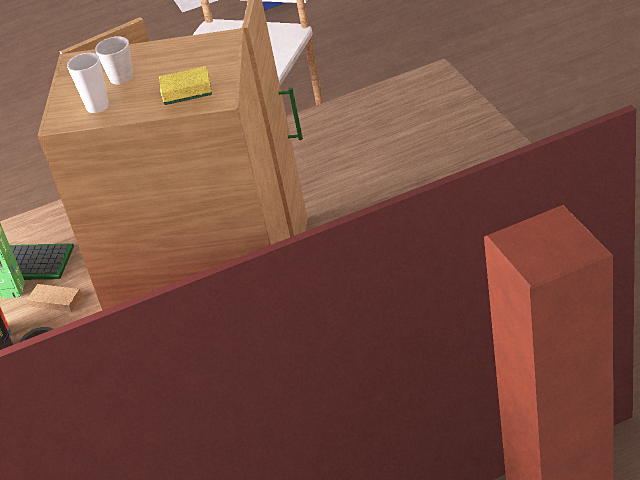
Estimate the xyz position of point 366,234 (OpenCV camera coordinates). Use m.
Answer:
(0.100, -0.012, 2.674)

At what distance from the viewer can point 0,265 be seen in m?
3.15

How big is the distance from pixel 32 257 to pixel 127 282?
0.67 metres

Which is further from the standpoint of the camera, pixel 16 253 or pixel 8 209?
pixel 8 209

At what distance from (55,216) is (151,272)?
0.84 m

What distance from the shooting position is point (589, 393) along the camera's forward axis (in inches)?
86.75

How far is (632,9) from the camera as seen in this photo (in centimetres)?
502.0

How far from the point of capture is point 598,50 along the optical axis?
15.864ft

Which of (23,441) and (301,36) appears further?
(301,36)

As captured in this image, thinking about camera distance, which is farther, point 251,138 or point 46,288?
point 46,288

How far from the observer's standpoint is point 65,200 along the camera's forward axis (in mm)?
2582

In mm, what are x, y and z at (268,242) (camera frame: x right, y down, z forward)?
(-111, 5, 2666)

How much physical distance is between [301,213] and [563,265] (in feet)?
4.14

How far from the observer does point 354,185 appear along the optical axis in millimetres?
3353

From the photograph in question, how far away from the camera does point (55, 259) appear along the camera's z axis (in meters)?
3.29

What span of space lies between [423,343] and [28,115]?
8.939 feet

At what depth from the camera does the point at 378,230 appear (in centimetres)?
268.1
